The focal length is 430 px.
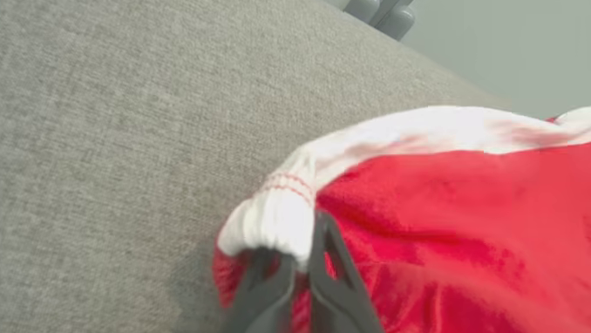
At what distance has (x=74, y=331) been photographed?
0.288ft

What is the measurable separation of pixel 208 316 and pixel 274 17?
0.134 m

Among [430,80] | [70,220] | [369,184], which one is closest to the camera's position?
[70,220]

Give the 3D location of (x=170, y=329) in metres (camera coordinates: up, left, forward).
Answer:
(-0.039, 0.030, 0.098)

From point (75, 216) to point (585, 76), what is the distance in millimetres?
766

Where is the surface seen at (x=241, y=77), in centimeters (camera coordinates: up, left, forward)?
(3.2, 2.0, 15.8)

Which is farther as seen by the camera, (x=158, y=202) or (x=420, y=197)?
(x=420, y=197)

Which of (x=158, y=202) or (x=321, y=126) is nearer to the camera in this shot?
(x=158, y=202)

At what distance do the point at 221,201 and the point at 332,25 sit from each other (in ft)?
0.409

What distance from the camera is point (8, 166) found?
0.324 feet

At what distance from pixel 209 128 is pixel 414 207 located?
7.5 centimetres

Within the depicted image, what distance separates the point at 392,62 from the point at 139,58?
135 millimetres

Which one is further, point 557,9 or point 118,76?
point 557,9

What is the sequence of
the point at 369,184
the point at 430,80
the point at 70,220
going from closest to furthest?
the point at 70,220, the point at 369,184, the point at 430,80

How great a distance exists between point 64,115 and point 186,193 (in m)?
0.038

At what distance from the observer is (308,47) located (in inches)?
7.54

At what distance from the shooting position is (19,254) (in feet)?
0.297

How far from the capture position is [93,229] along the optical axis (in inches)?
3.98

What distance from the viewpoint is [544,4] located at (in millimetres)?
560

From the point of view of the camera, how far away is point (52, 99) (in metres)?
0.114

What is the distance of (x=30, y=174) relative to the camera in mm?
101

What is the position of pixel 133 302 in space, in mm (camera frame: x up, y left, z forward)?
(-32, 38, 97)

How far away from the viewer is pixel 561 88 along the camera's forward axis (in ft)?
2.240
